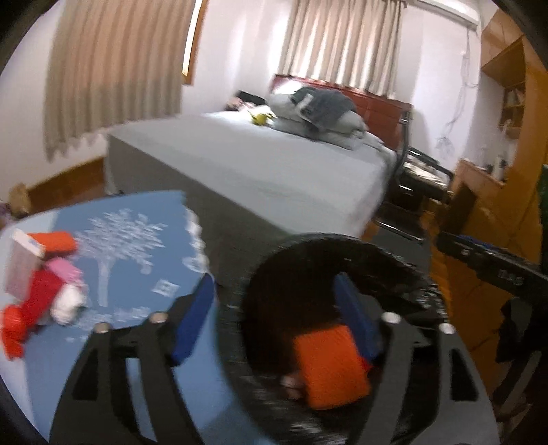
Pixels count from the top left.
- Give me the range from the camera to the surface at (240, 180).
- It's 63.0 cm away.
- Where along the depth axis is the surface at (216, 234), counting from the camera?
- Estimated at 68.3 cm.
- the depth at the surface at (146, 297)?
- 20.9 cm, roughly.
- which is deeper the surface at (265, 286) or the surface at (253, 98)
- The surface at (253, 98), by depth.
- Camera distance of the surface at (207, 52)?
- The depth is 182.2 cm.
